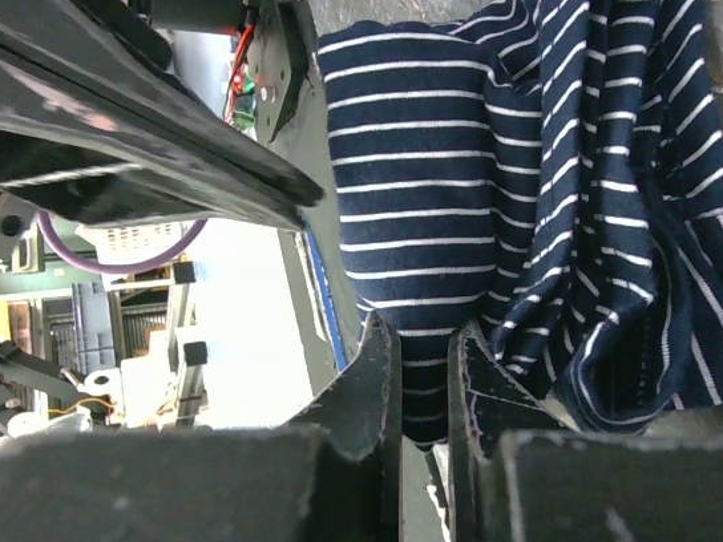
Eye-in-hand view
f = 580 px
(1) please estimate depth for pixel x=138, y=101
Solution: 12.1 centimetres.
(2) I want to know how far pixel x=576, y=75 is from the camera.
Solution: 10.3 centimetres.
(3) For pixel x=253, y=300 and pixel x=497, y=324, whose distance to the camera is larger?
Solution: Pixel x=253, y=300.
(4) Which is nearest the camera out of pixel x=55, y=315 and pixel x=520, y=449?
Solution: Pixel x=520, y=449.
